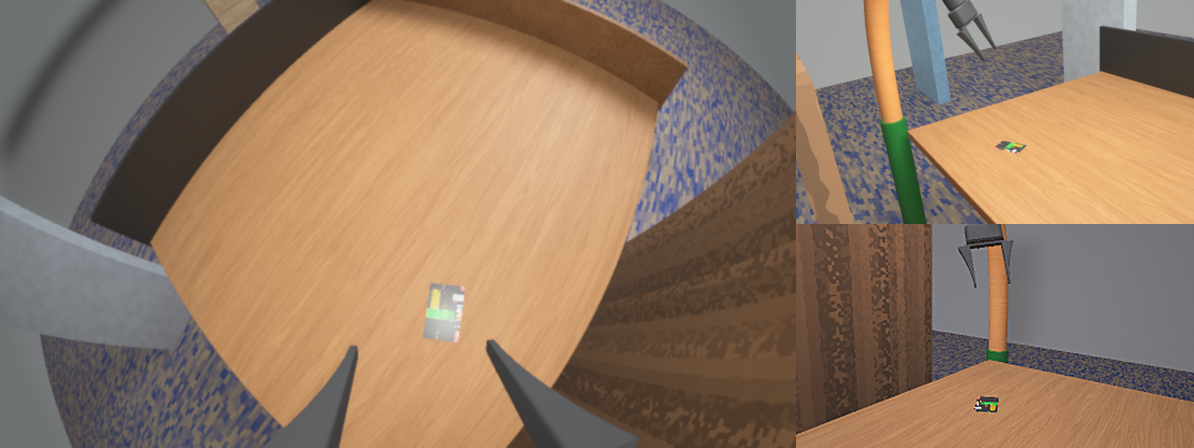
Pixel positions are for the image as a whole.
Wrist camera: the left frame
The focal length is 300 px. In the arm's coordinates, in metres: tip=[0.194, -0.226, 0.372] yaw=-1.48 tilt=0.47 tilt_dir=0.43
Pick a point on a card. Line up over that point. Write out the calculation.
Card: at (444, 313)
Where the gripper would land: (440, 336)
Offset right in the image ≈ 0.008 m
Offset up in the image ≈ 0.034 m
Image right, in the arm's axes = (cos(yaw), sin(yaw)) = (cos(-1.48), sin(-1.48)) = (0.091, -0.996)
Image up, in the arm's axes = (-sin(yaw), cos(yaw)) = (0.996, 0.091)
Move = offset right × image right + offset up × image up = 0.008 × (0.091, -0.996) + 0.034 × (0.996, 0.091) = (0.035, -0.005) m
New position = tip + move = (0.194, -0.226) + (0.035, -0.005) = (0.229, -0.231) m
Distance to move = √(0.035² + (-0.005)²) = 0.035 m
Lined up before moving (within 0.02 m)? 0.035 ≥ 0.02, so no
